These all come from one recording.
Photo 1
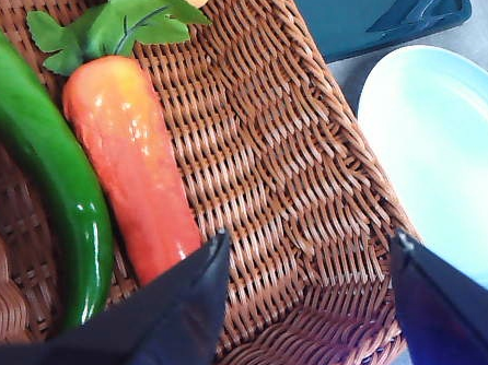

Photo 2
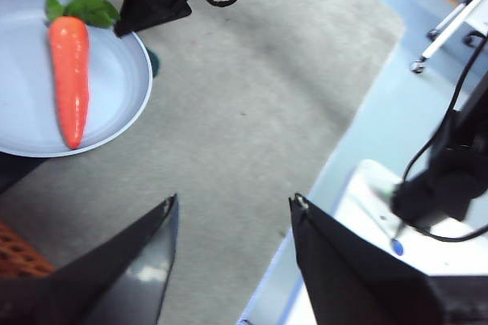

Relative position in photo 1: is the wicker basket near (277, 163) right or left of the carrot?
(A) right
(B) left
(A)

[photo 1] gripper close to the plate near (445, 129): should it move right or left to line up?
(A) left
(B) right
(B)

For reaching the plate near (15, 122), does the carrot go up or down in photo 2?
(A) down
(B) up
(A)

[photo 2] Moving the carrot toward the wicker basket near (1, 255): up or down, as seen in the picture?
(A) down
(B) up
(A)

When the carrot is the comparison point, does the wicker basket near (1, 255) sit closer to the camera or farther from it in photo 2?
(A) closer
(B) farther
(A)

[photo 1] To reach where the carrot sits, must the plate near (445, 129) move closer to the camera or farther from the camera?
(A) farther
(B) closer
(B)

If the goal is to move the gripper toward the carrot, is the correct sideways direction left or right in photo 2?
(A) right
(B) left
(B)

